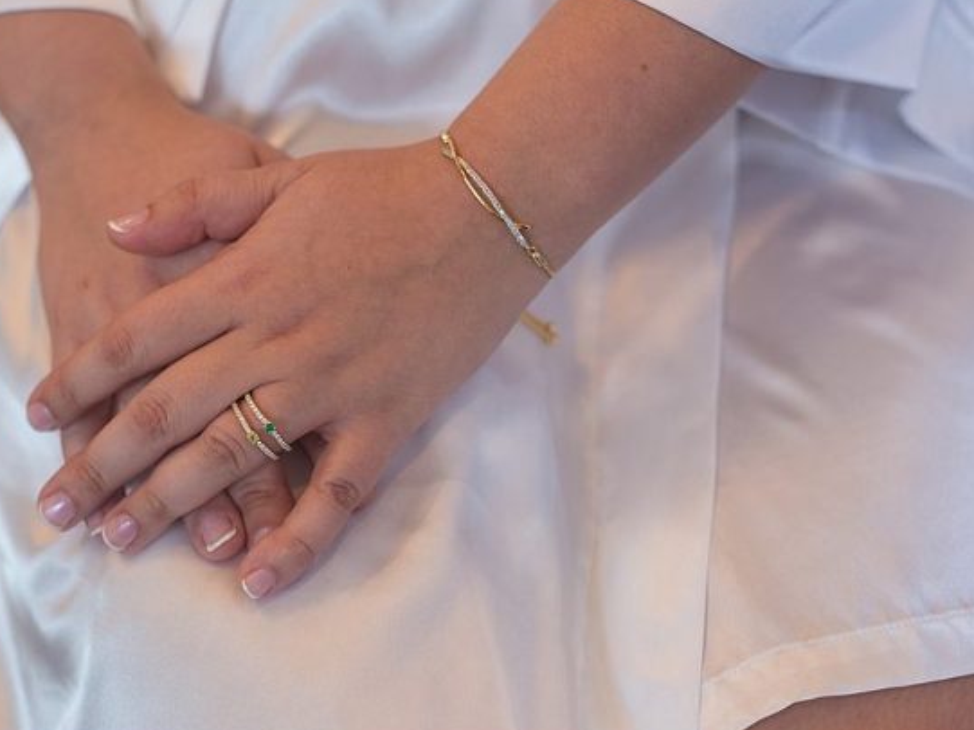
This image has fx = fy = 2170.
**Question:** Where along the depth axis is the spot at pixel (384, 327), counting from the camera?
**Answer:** approximately 744 mm

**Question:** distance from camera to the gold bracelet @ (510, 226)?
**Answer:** approximately 752 mm

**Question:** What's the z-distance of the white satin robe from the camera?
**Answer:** approximately 771 mm

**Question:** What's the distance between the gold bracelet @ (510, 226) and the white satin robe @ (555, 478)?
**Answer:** approximately 92 mm

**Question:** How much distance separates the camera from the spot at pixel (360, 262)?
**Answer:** approximately 744 mm

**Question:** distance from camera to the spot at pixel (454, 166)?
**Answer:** approximately 754 mm

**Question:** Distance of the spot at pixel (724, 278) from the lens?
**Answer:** approximately 813 mm

